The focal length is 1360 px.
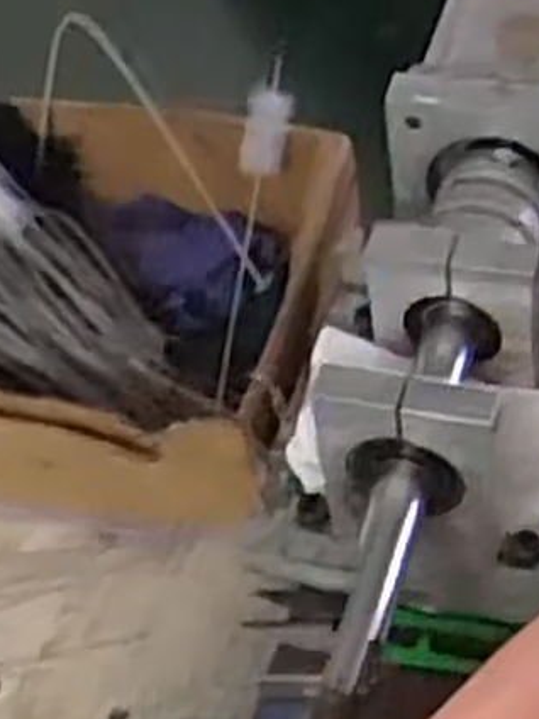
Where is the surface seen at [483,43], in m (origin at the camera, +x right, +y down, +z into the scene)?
(0.086, -0.126, 0.549)

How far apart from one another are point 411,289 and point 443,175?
75 mm

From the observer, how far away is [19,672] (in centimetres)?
59.6

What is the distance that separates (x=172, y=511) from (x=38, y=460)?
61mm

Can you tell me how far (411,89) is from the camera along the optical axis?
1.723ft

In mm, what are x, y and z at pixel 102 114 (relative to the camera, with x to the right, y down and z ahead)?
(-81, -119, 689)

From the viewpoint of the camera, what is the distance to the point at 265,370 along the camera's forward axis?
552 mm

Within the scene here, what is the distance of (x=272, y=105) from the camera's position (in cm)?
66.0

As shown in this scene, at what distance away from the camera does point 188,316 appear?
66.5cm

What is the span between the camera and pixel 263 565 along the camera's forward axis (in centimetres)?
52.2

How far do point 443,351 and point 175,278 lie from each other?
0.212m

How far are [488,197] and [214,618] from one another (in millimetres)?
215

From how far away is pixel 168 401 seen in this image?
0.628 m

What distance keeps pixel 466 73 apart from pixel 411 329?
10.6 centimetres

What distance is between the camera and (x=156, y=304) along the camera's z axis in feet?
2.180

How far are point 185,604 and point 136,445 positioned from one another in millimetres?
82

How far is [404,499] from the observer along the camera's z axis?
1.507ft

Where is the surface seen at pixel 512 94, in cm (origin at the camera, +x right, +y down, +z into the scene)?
(9.2, -10.0, 51.8)
